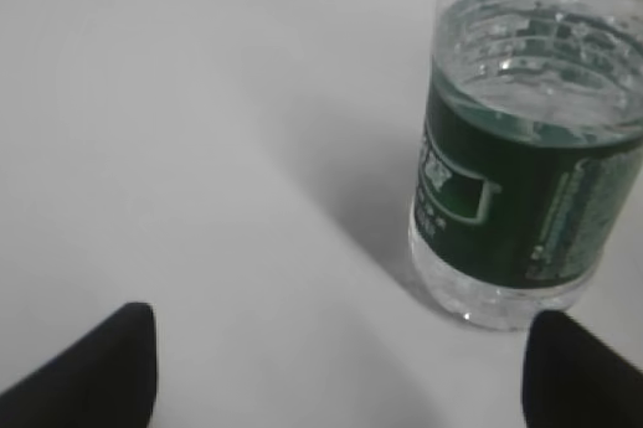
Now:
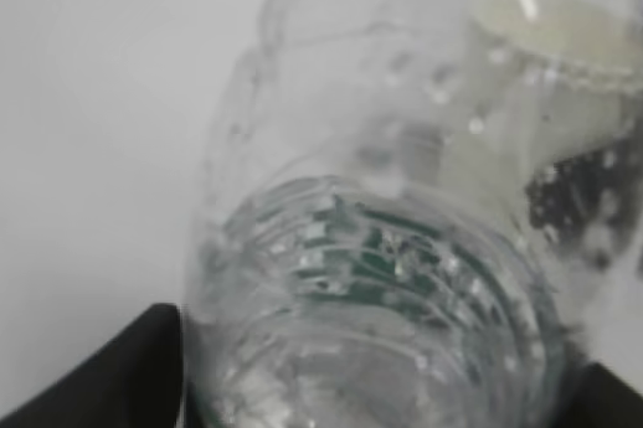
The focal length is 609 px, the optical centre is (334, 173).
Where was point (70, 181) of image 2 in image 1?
[297, 37]
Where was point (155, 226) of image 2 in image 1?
[357, 68]
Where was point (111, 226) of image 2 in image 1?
[326, 66]
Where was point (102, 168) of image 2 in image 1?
[319, 29]
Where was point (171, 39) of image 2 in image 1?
out of view
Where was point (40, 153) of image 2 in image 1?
[277, 19]
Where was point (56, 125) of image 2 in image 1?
[287, 1]
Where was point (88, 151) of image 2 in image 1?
[310, 19]
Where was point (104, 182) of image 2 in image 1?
[321, 39]
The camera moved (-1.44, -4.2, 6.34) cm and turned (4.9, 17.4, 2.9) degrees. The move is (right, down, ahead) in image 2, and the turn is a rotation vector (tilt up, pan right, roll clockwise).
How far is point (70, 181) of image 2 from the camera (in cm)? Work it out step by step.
Same point in image 1: (297, 37)
Lens distortion: small
Corrected for the turn = (297, 37) rotated by (-4.9, -17.4, -2.9) degrees = (98, 91)
Disparity in y = 91 − 181 = -90 px
Pixels from centre = 91 − 173 = -82 px
Depth = (focal length × move down − pixels from centre × move ahead) / disparity = (609 × (-4.2) − (-82) × 6.34) / (-90) = (-2557.8 − (-519.88)) / (-90) = -2037.92 / (-90) = 22.6 cm
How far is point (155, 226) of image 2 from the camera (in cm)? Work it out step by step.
Same point in image 1: (357, 68)
Lens distortion: small
Corrected for the turn = (357, 68) rotated by (-4.9, -17.4, -2.9) degrees = (165, 122)
Disparity in y = 122 − 226 = -104 px
Pixels from centre = 122 − 173 = -51 px
Depth = (focal length × move down − pixels from centre × move ahead) / disparity = (609 × (-4.2) − (-51) × 6.34) / (-104) = (-2557.8 − (-323.34)) / (-104) = -2234.46 / (-104) = 21.5 cm
